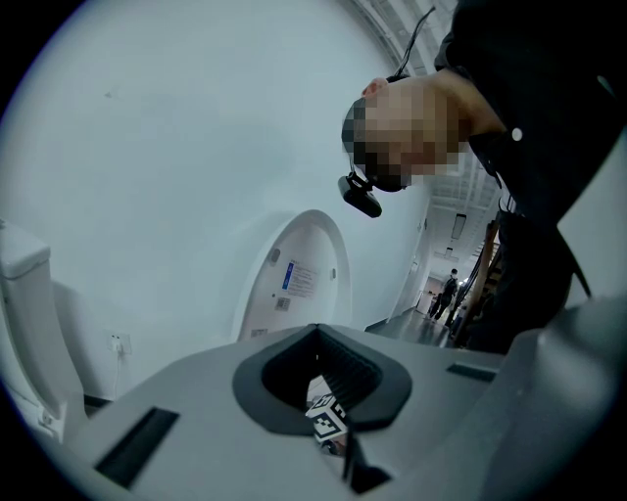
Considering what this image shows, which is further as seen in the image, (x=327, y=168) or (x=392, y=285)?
(x=392, y=285)

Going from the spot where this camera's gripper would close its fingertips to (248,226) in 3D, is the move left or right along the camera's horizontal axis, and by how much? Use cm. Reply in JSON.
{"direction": "left", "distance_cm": 17.4}

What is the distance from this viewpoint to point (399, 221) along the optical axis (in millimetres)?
1166

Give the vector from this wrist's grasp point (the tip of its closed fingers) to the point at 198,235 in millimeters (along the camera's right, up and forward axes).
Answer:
(-260, 90, 165)

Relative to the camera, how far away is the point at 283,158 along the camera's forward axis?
380mm

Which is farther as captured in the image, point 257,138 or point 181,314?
point 257,138

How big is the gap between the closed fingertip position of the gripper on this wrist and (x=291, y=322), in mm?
383

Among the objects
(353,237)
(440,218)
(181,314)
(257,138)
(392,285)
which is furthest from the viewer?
(440,218)

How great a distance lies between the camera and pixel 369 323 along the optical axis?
1.34 meters

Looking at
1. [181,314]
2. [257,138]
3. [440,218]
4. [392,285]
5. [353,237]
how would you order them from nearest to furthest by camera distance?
1. [181,314]
2. [257,138]
3. [353,237]
4. [392,285]
5. [440,218]

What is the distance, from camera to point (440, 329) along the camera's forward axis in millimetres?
2881

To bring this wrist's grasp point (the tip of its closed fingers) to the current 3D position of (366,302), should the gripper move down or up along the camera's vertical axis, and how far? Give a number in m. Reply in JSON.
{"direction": "down", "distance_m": 0.349}

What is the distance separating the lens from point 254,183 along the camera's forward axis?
34.3cm

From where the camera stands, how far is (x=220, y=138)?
26.2 cm

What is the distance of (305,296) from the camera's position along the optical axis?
0.47 m

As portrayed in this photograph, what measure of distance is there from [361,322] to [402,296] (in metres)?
1.46

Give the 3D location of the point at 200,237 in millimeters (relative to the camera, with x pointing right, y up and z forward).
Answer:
(-250, 33, 279)

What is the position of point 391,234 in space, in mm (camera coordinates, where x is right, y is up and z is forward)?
(611, 140, 1091)

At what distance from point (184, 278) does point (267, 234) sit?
231 mm

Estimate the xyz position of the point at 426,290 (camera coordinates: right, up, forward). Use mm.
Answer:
(3925, -1334, 4369)

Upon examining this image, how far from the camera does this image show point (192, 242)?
268 millimetres

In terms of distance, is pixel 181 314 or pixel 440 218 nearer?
pixel 181 314

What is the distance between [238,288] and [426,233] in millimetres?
3139

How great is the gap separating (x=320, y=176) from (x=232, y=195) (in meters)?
0.31

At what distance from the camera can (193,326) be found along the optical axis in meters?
0.28

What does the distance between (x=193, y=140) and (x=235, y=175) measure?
0.422ft

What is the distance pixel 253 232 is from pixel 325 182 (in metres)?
0.32
